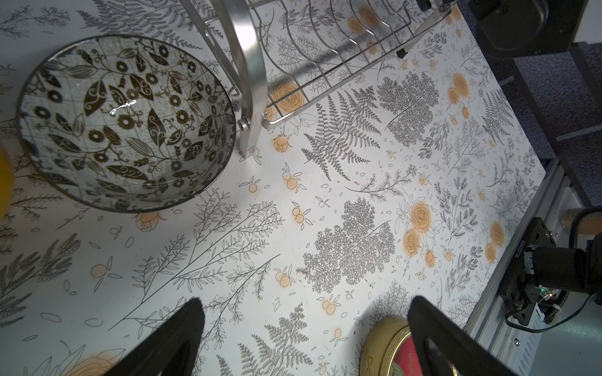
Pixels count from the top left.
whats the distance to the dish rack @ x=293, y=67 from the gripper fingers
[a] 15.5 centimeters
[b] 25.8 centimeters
b
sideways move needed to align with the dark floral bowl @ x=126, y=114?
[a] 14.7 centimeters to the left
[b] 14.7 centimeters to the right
a
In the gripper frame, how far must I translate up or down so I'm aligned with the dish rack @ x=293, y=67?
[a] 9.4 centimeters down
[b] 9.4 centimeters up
b
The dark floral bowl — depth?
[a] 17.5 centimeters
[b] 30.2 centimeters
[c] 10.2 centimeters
a
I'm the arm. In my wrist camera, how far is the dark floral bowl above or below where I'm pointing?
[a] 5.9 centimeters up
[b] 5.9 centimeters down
a
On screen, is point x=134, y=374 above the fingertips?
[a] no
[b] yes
a
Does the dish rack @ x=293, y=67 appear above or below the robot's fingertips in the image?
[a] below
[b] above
b
